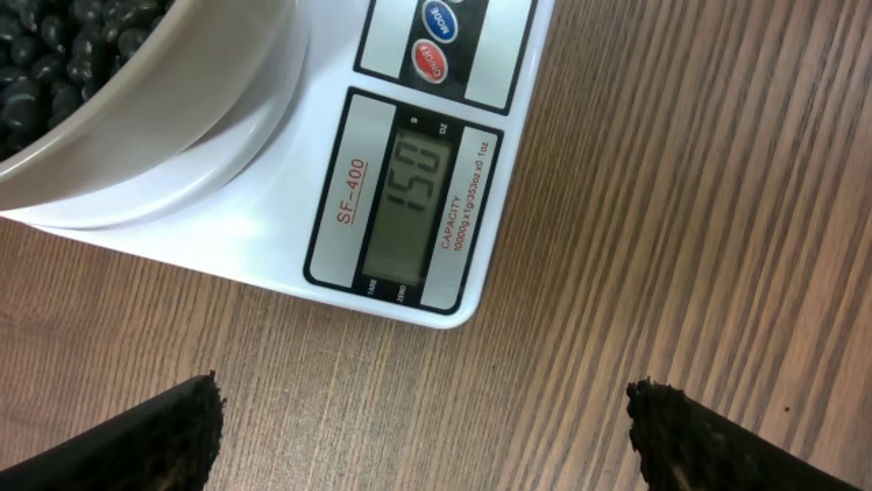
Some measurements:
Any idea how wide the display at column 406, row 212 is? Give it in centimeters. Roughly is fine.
2
